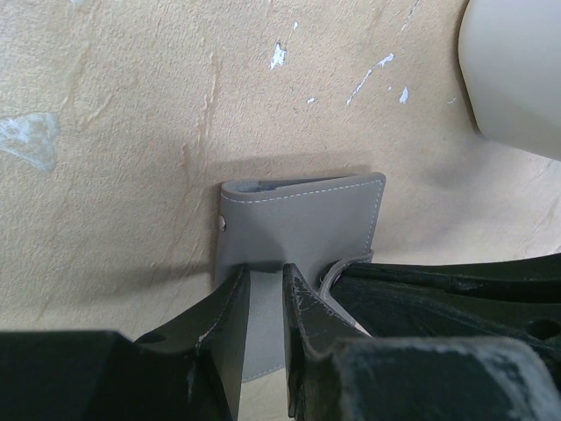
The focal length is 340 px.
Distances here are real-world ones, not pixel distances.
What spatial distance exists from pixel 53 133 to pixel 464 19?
17.8cm

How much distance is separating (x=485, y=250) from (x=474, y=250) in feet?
0.05

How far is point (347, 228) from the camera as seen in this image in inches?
6.31

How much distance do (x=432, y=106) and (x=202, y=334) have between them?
6.41 inches

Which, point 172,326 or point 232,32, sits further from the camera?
point 232,32

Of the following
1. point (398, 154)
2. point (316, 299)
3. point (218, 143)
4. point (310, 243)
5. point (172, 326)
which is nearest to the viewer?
point (172, 326)

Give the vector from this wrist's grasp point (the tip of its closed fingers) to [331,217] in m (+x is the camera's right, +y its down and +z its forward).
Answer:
(0.029, -0.023, 0.004)

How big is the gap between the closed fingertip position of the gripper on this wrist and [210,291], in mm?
30

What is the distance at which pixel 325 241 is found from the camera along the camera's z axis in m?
0.16

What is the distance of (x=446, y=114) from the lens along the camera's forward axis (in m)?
0.18

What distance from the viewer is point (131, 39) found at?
0.10 m

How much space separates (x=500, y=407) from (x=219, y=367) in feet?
0.19

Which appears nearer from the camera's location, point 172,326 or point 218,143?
point 172,326

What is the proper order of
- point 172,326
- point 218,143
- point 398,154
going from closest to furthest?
point 172,326 → point 218,143 → point 398,154

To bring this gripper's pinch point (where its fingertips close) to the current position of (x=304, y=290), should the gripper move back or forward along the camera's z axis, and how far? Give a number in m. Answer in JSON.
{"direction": "back", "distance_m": 0.041}

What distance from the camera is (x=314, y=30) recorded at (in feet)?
0.42

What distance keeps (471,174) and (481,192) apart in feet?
0.08

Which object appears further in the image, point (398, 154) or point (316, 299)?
point (398, 154)

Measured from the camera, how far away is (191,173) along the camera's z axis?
12.9 centimetres

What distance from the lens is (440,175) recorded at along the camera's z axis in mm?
206

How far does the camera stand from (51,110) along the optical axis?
100mm

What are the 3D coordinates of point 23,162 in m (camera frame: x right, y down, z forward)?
(-0.079, -0.015, 0.102)

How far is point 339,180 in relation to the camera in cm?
15.0

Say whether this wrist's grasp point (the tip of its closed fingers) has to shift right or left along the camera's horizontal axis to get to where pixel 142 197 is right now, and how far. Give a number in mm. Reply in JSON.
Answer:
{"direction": "left", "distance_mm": 44}

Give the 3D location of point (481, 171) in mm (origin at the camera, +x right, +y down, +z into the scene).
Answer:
(131, -28, 226)

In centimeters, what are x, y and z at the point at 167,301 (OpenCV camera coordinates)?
(-5.1, 3.8, 14.8)
